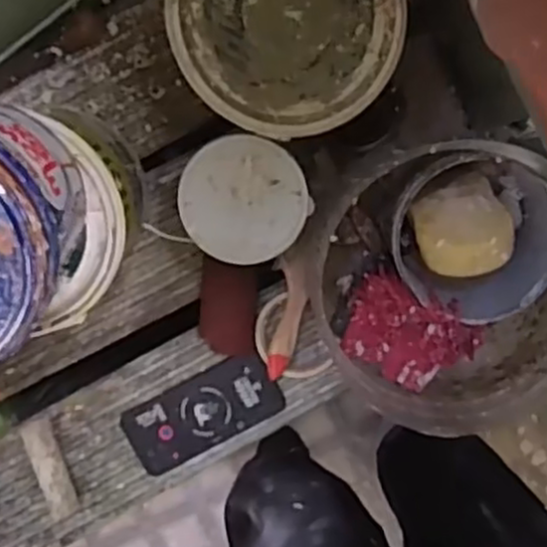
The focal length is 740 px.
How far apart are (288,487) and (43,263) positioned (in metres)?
0.50

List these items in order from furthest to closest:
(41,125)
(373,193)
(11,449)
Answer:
(11,449), (373,193), (41,125)

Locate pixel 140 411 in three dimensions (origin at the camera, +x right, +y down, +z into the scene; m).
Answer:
(-0.140, 0.146, 0.805)

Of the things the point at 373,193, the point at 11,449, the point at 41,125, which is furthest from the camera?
the point at 11,449

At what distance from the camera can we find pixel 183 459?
811mm

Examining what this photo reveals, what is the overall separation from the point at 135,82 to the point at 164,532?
3.054 ft

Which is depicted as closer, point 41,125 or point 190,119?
point 41,125

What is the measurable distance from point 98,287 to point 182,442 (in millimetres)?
260

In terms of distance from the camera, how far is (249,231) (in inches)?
24.97

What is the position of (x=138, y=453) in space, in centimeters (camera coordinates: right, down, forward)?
(-14.3, 19.2, 80.9)

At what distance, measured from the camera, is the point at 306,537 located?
0.72 m

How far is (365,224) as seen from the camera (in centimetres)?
75.0

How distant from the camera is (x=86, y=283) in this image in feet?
1.98

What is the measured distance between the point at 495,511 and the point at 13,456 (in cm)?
50.5

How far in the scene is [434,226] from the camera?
62.7 cm

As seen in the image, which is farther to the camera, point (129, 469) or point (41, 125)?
point (129, 469)

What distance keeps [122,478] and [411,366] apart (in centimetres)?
35.4

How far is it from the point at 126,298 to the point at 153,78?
231 mm

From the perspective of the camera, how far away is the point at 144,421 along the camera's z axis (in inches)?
31.53

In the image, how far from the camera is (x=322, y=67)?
57.2 centimetres

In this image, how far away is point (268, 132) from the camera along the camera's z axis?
594 millimetres

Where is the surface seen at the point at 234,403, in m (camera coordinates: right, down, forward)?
(-0.041, 0.138, 0.800)

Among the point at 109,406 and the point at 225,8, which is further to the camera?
the point at 109,406
